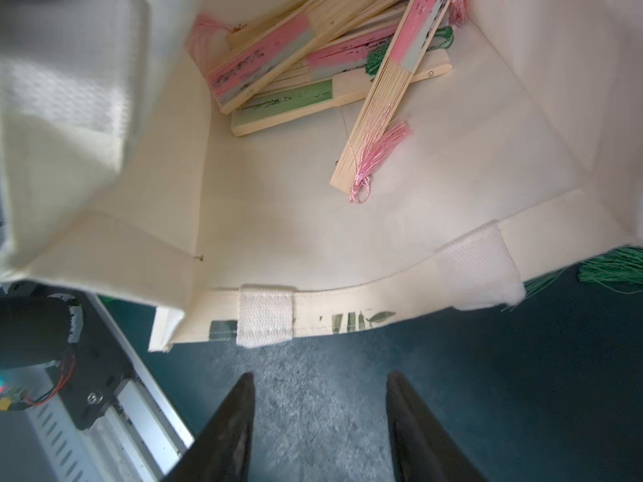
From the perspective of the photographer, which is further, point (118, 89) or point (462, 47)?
point (462, 47)

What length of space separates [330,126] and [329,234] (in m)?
0.094

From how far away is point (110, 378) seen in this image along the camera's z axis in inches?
10.41

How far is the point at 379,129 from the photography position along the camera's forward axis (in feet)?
0.717

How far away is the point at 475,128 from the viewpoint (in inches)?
7.86

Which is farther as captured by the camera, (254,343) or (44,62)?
(254,343)

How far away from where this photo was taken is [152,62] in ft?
0.226

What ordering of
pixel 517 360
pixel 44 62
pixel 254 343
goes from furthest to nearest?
pixel 517 360
pixel 254 343
pixel 44 62

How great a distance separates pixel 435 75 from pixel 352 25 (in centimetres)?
8.0

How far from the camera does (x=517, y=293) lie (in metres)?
0.158

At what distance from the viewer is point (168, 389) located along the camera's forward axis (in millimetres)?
255

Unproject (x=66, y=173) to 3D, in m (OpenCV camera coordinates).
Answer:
(-0.074, -0.018, 0.075)

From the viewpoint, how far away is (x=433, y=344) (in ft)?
0.722

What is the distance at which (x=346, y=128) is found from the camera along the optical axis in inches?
9.20

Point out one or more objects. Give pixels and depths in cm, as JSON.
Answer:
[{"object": "green mat", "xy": [507, 397], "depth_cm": 20.5}]

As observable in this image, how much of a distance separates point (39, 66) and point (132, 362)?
0.936 feet

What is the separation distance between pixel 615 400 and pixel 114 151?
31.0 centimetres

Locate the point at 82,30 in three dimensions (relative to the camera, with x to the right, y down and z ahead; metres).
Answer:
(-0.058, -0.048, 0.062)
